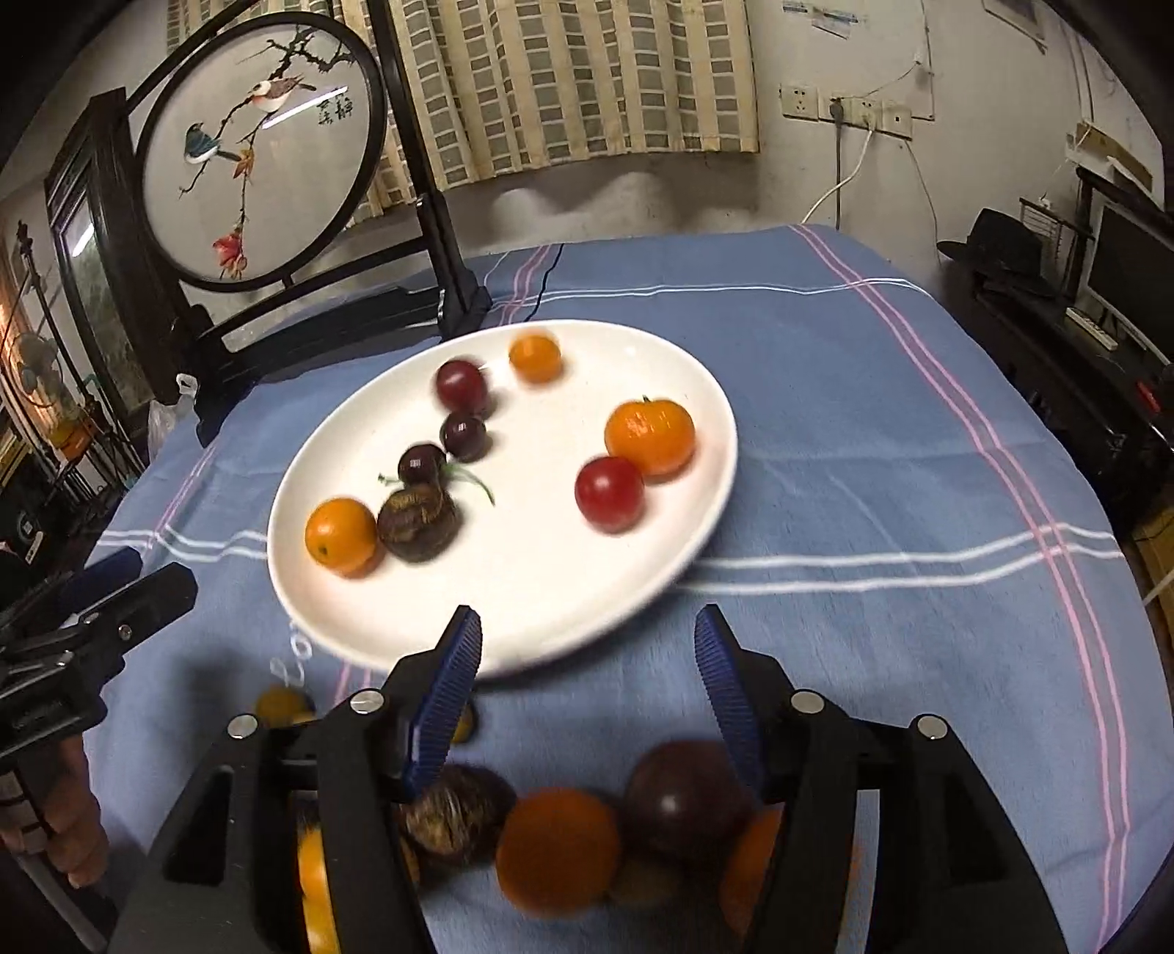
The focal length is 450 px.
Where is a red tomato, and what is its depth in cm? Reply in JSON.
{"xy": [608, 493], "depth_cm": 19.0}
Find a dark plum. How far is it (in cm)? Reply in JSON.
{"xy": [461, 384], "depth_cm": 25.3}
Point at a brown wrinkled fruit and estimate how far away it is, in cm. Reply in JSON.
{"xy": [418, 521], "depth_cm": 19.7}
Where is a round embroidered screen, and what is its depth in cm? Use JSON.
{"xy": [293, 221], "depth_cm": 71.5}
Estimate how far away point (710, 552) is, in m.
0.195
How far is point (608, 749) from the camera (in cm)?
14.3
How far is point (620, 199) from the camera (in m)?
0.847
